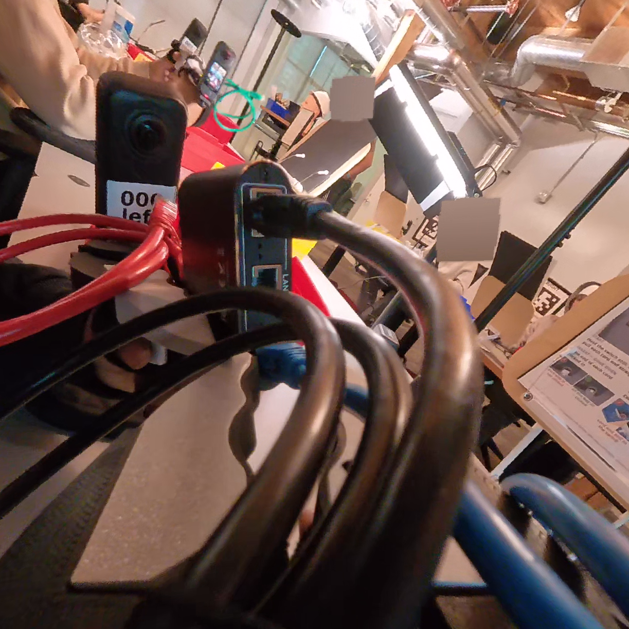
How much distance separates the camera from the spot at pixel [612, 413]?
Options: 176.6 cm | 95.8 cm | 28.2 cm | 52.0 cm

52.0 cm

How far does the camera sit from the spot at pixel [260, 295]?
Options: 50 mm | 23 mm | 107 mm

107 mm

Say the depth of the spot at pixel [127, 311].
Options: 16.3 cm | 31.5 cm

16.3 cm

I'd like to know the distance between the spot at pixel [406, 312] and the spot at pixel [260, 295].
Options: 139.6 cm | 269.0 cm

269.0 cm

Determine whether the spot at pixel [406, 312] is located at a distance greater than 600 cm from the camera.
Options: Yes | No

No

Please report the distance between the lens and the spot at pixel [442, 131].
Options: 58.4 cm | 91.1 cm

91.1 cm

